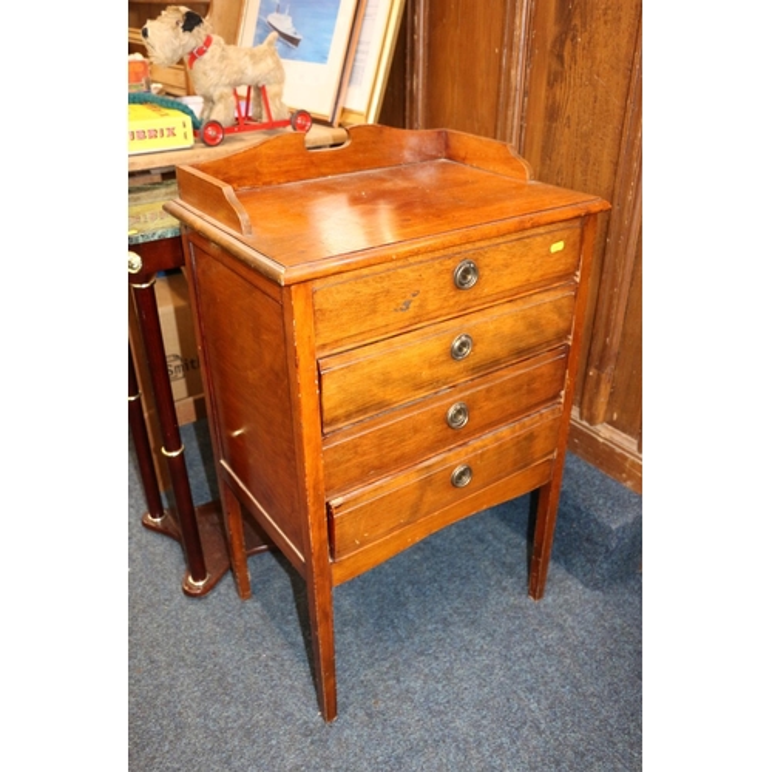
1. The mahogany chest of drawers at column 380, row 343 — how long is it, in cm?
I make the mahogany chest of drawers at column 380, row 343 about 90.4 cm.
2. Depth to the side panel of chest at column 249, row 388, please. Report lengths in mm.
It's roughly 1639 mm from the lens.
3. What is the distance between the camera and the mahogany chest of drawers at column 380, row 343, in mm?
Roughly 1518 mm.
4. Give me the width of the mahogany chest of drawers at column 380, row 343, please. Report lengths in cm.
58.9 cm wide.
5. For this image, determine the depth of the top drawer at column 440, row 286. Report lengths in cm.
Close to 153.6 cm.
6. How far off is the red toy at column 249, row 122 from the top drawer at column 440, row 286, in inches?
About 28.8 in, straight-line.
